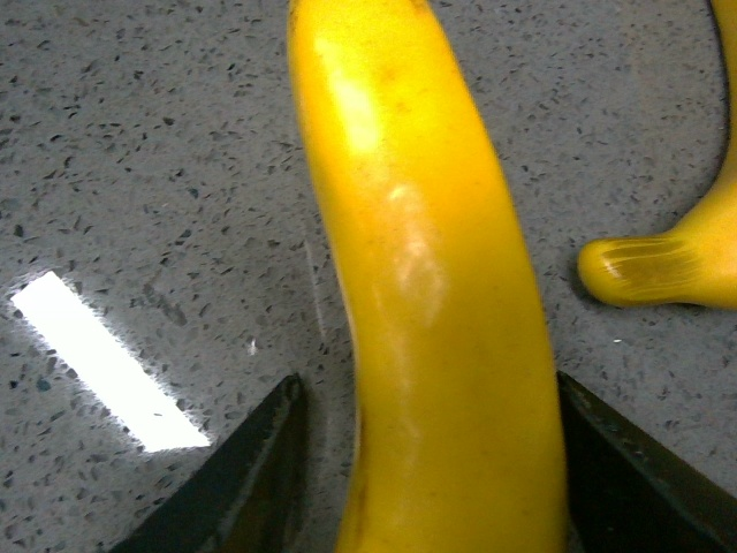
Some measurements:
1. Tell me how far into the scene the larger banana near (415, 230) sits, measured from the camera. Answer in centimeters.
Around 7.4 centimeters
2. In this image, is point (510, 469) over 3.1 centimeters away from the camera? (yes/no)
Yes
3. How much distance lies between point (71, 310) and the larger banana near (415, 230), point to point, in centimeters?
Around 7.9 centimeters
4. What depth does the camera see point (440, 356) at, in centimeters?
Around 7.1 centimeters
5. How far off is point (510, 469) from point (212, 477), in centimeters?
Around 4.5 centimeters
